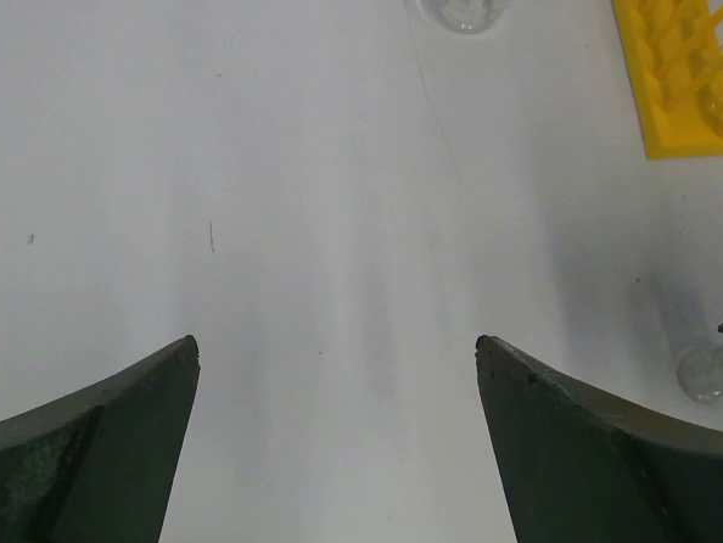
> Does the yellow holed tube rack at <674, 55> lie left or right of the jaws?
Right for the yellow holed tube rack at <674, 55>.
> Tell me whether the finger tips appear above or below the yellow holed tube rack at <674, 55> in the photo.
The finger tips appear below the yellow holed tube rack at <674, 55> in the photo.
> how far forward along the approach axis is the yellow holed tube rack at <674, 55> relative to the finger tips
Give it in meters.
0.330 m.
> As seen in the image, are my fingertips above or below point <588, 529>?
In the image, the fingertips are above point <588, 529>.
